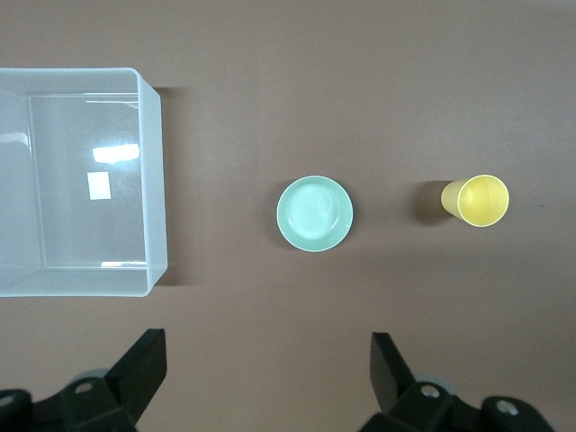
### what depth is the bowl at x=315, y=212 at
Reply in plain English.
The z-distance from the camera to the bowl at x=315, y=212 is 0.592 metres.

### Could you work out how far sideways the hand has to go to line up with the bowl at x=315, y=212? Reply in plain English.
The lateral offset of the bowl at x=315, y=212 from the gripper fingertips is 0.051 metres to the right.

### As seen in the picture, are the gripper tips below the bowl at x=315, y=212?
Yes.

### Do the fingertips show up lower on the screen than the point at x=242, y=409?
No.

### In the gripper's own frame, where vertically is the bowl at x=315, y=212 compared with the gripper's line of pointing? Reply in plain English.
To bring the jaws onto the bowl at x=315, y=212 vertically in the wrist view, the gripper should travel 0.036 metres up.

